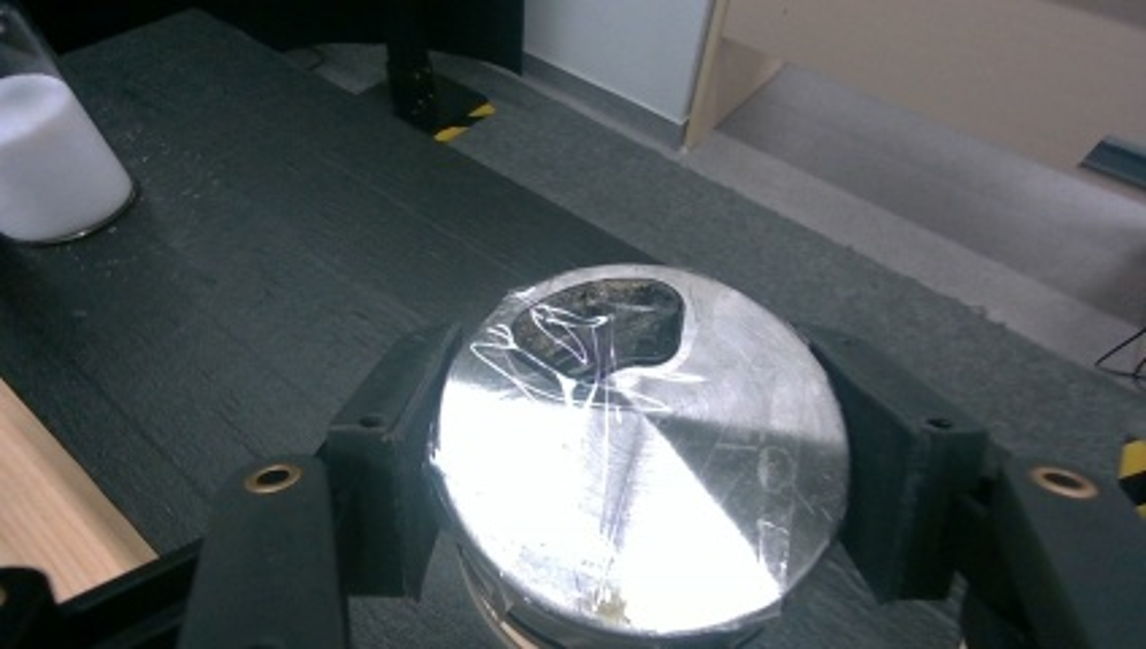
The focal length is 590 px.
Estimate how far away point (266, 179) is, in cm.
38.6
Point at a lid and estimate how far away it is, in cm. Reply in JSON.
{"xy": [636, 447], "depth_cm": 8.1}
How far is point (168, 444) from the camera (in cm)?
27.6
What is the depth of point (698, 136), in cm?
187.7
